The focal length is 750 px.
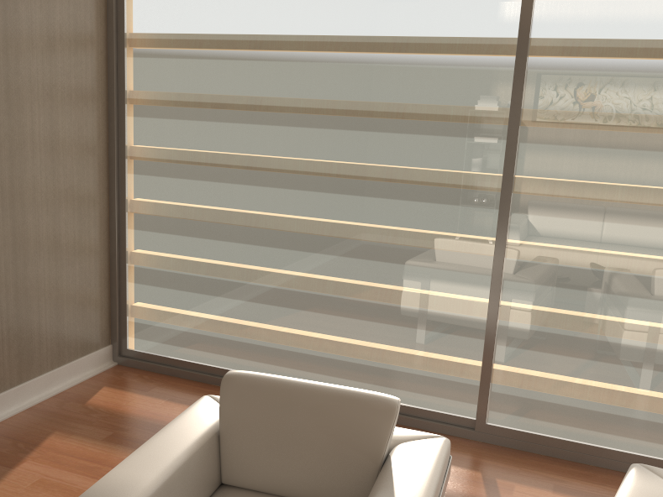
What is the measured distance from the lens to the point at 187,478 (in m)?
2.14

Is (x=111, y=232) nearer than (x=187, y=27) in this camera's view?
No

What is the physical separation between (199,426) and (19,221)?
6.03 feet

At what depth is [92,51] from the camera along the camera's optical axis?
13.1 feet

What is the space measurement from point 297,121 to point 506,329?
4.78ft

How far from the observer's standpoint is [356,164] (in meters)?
3.73

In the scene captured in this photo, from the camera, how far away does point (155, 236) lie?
423cm

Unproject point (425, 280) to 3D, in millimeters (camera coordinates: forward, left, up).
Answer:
(3702, -464, -161)

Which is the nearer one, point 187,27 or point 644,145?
point 644,145

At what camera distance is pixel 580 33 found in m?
3.26

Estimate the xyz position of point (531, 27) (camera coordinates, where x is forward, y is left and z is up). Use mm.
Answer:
(3325, -868, 961)

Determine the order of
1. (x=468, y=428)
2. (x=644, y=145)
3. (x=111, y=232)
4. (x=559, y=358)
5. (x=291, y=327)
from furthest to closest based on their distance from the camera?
(x=111, y=232)
(x=291, y=327)
(x=468, y=428)
(x=559, y=358)
(x=644, y=145)

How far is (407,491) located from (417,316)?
5.78ft

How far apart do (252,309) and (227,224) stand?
485 mm

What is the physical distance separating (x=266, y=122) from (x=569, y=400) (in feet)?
6.63

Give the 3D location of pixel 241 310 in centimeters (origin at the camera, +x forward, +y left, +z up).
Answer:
(410, 50, -34)

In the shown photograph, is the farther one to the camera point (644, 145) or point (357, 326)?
point (357, 326)

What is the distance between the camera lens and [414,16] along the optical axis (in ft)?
11.5

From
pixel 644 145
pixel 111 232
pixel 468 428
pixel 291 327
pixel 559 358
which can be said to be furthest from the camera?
pixel 111 232

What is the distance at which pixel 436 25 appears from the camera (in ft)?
11.4

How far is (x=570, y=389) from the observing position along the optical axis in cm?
351

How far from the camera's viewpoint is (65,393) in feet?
13.0

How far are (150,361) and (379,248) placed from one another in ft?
5.26
